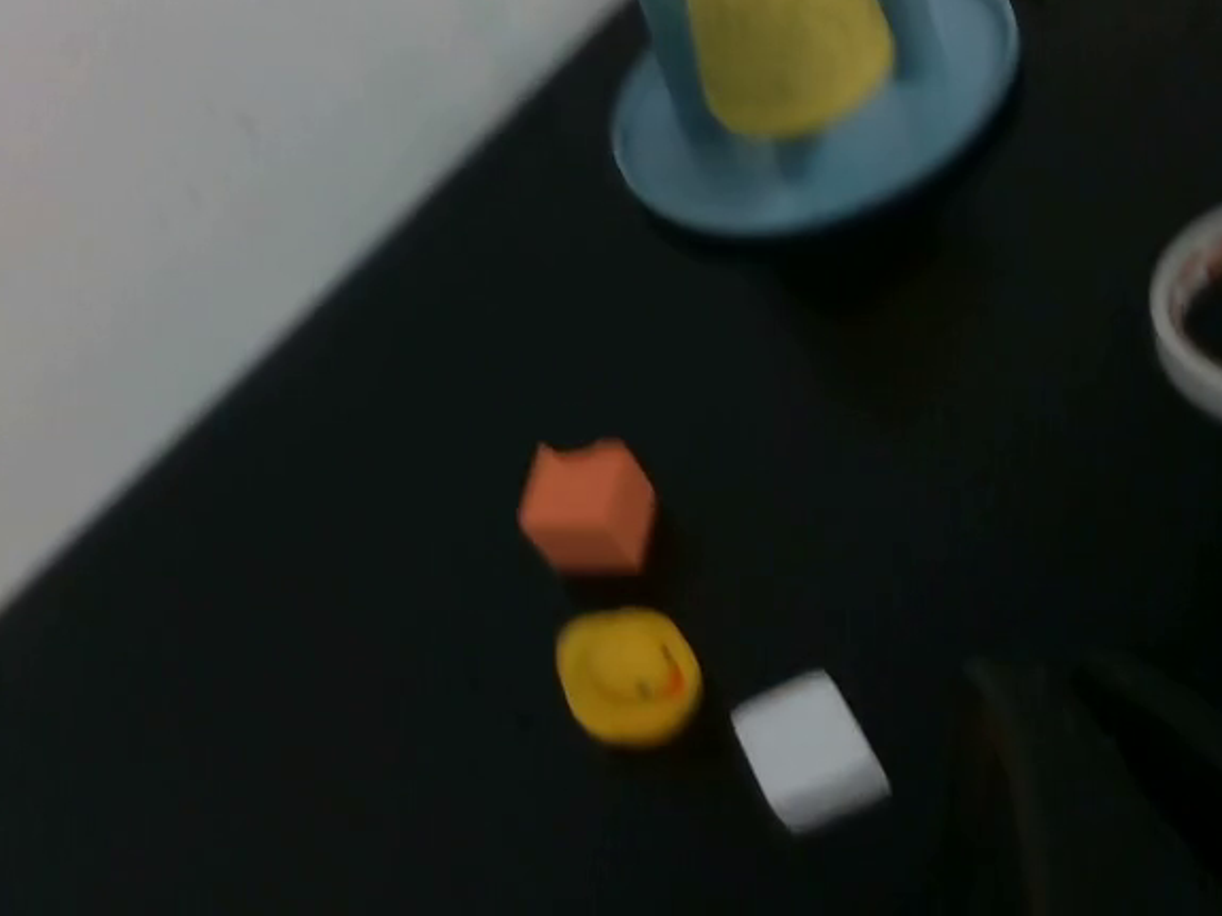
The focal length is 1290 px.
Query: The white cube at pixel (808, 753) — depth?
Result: approx. 41.1 centimetres
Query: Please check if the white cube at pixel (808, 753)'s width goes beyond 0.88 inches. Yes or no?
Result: yes
